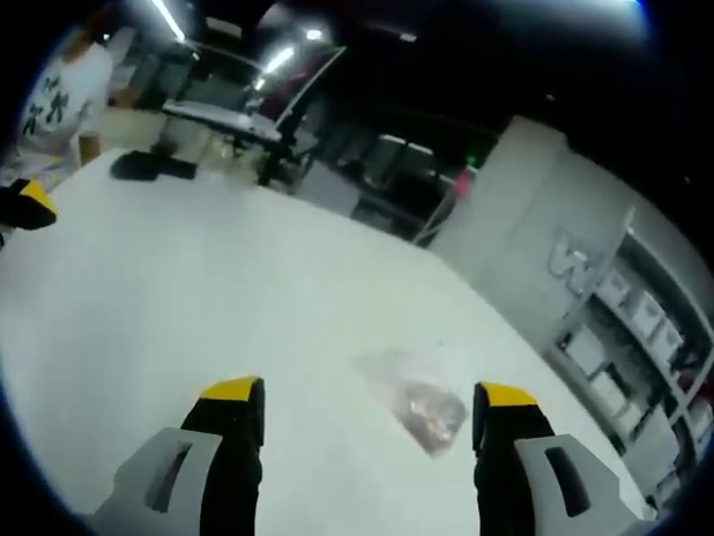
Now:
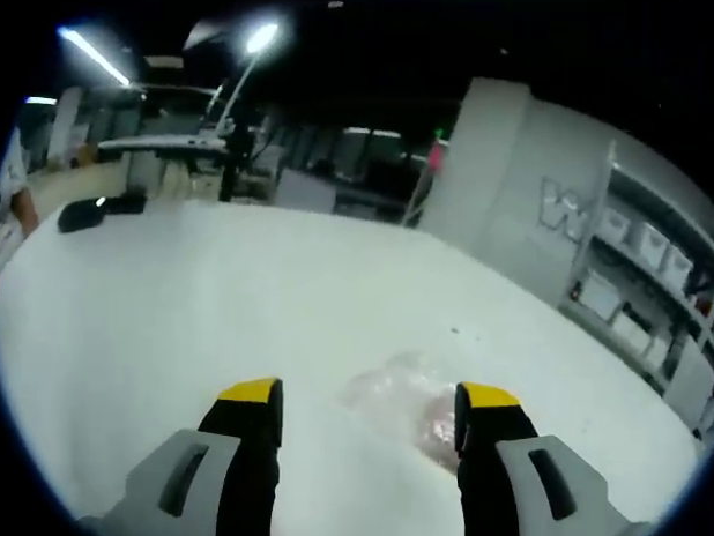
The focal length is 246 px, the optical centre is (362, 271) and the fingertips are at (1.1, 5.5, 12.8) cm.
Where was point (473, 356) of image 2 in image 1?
[454, 370]
